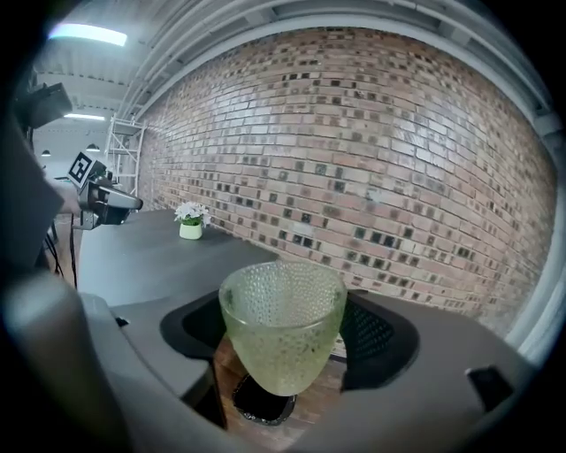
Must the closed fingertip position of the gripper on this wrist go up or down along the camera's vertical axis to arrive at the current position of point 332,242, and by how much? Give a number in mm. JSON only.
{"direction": "down", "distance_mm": 41}

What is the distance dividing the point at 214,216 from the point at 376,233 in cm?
97.8

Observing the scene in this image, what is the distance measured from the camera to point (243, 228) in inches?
31.48

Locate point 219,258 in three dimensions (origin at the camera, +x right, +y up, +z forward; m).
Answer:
(-0.289, -0.162, 0.567)

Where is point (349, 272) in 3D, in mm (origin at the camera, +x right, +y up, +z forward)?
(335, -249, 606)

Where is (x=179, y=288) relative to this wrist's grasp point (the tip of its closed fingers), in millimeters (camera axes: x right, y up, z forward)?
(-326, -159, 237)

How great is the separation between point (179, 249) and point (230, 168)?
550mm

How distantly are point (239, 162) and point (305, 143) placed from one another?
401mm

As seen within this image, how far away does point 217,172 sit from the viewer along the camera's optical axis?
81.2cm

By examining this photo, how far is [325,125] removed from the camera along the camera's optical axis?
53.4cm

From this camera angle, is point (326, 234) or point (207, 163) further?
point (207, 163)

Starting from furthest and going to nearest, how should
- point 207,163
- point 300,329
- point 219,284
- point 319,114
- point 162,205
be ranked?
point 162,205
point 207,163
point 319,114
point 219,284
point 300,329

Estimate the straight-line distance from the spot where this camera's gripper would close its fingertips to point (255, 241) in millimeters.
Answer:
696

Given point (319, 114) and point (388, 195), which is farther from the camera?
point (319, 114)

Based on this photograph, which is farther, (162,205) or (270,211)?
(162,205)

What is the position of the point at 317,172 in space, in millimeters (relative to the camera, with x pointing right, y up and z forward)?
(163, 239, 587)

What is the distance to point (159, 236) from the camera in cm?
59.0

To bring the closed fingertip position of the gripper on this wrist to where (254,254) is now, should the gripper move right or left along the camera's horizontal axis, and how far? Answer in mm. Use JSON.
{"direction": "left", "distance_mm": 142}

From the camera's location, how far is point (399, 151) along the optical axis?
0.434 meters

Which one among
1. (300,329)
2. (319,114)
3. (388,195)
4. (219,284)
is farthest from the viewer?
(319,114)

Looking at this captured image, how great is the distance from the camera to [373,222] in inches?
20.94

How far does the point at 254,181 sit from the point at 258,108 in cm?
45.1

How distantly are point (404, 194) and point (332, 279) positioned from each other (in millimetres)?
646

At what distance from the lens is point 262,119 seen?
25.12 inches

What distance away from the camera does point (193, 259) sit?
1.659 feet

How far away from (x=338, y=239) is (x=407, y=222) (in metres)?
0.333

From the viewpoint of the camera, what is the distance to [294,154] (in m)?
0.613
